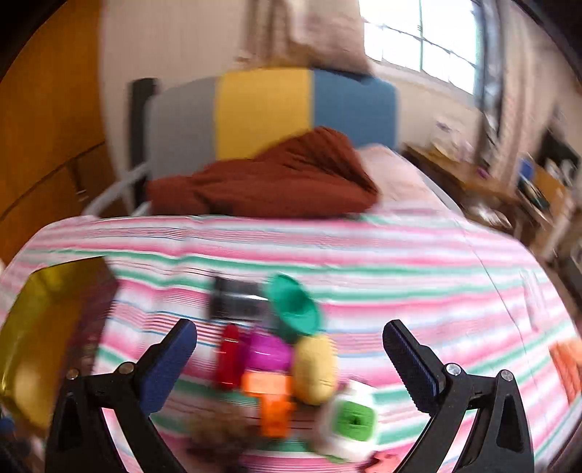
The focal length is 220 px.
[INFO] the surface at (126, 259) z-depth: 31.2 centimetres
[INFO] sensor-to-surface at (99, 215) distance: 57.7 centimetres
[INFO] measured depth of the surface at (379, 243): 35.5 centimetres
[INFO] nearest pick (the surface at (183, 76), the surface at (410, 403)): the surface at (410, 403)
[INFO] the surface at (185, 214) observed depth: 42.5 centimetres
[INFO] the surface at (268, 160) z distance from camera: 55.2 centimetres
